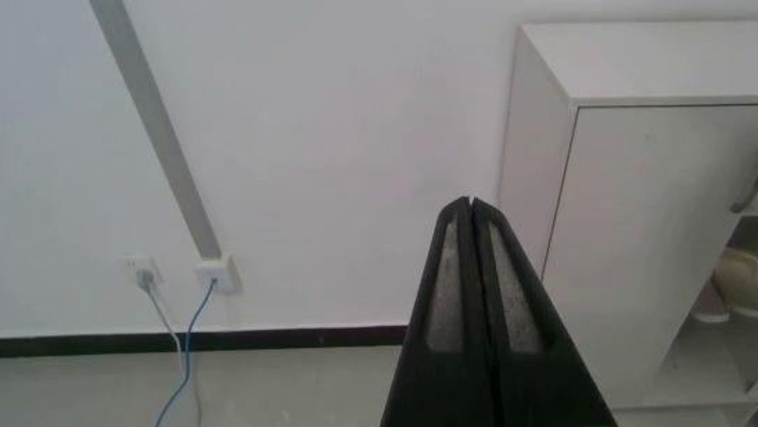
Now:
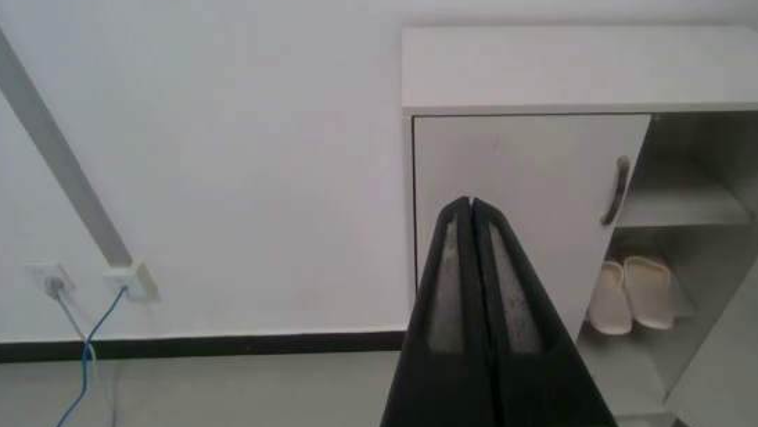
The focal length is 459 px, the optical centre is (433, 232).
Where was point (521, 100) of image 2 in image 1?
[680, 92]
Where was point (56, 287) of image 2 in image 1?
[147, 279]
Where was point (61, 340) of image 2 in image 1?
[150, 332]
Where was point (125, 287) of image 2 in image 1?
[215, 279]
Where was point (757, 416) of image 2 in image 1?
out of view
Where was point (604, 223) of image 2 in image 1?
[735, 212]
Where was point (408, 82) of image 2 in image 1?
[562, 76]
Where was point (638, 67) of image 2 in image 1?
out of view
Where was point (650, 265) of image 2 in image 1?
[739, 256]
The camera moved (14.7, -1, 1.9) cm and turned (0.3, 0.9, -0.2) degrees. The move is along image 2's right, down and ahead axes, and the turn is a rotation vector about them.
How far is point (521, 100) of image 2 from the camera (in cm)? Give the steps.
In image 1: (680, 92)
Lens distortion: small
Corrected for the turn = (680, 92) rotated by (-0.3, -0.9, 0.2) degrees = (671, 97)
Parallax in x = 671 - 521 = 150 px
Pixels from centre = 671 - 433 = 238 px
Depth = (focal length * move right - pixels from centre * move ahead) / parallax = (459 * 14.7 - 238 * 1.9) / 150 = (6747.3 - 452.2) / 150 = 6295.1 / 150 = 42.0 cm
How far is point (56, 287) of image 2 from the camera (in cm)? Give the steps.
In image 1: (147, 279)
Lens distortion: small
Corrected for the turn = (147, 279) rotated by (-0.3, -0.9, 0.2) degrees = (137, 281)
Parallax in x = 137 - 56 = 81 px
Pixels from centre = 137 - 433 = -296 px
Depth = (focal length * move right - pixels from centre * move ahead) / parallax = (459 * 14.7 - (-296) * 1.9) / 81 = (6747.3 - (-562.4)) / 81 = 7309.7 / 81 = 90.2 cm
